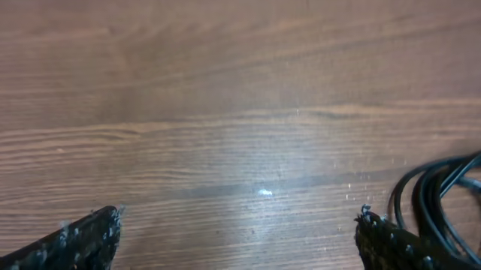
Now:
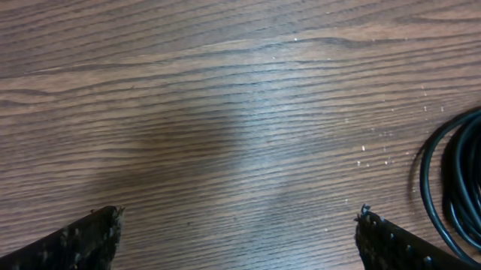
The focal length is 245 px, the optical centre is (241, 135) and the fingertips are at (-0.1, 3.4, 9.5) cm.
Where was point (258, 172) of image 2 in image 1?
[271, 196]
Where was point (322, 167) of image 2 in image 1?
[319, 197]
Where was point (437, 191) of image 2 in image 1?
[412, 225]
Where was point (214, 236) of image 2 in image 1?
[236, 244]
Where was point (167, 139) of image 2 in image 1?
[208, 167]
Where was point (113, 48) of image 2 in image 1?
[182, 109]
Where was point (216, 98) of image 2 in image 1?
[244, 143]
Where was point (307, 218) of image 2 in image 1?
[309, 237]
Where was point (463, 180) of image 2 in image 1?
[427, 212]
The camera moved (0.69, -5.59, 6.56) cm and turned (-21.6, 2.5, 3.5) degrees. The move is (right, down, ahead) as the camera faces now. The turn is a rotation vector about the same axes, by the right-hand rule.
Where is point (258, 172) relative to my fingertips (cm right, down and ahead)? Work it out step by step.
In image 1: (271, 196)
Lens distortion: small
Corrected for the turn = (271, 196) rotated by (21.6, -2.5, -3.5) degrees = (260, 101)
Parallax in y = 101 − 172 = -71 px
Pixels from centre = 101 − 135 = -34 px
Depth = (focal length × move down − pixels from centre × move ahead) / parallax = (245 × (-5.59) − (-34) × 6.56) / (-71) = (-1369.55 − (-223.04)) / (-71) = -1146.51 / (-71) = 16.1 cm
Right of the camera = (x − centre x) × depth / focal length = (258 − 241) × 16.1 / 245 = 1.1 cm
Down from the camera = (y − centre y) × depth / focal length = (172 − 135) × 16.1 / 245 = 2.4 cm
Offset = (right, down, depth) − fingertips = (1.1, 2.4, 16.1) − (-0.1, 3.4, 9.5) = (1.2, -1.0, 6.6) cm
Is that point where the fingertips would close? no
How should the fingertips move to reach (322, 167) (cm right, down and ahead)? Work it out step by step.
In image 1: (319, 197)
Lens distortion: small
Corrected for the turn = (319, 197) rotated by (21.6, -2.5, -3.5) degrees = (307, 99)
Parallax in y = 99 − 167 = -68 px
Pixels from centre = 99 − 135 = -36 px
Depth = (focal length × move down − pixels from centre × move ahead) / parallax = (245 × (-5.59) − (-36) × 6.56) / (-68) = (-1369.55 − (-236.16)) / (-68) = -1133.39 / (-68) = 16.7 cm
Right of the camera = (x − centre x) × depth / focal length = (322 − 241) × 16.7 / 245 = 5.5 cm
Down from the camera = (y − centre y) × depth / focal length = (167 − 135) × 16.7 / 245 = 2.2 cm
Offset = (right, down, depth) − fingertips = (5.5, 2.2, 16.7) − (-0.1, 3.4, 9.5) = (5.6, -1.2, 7.2) cm
Is that point where the fingertips would close? no
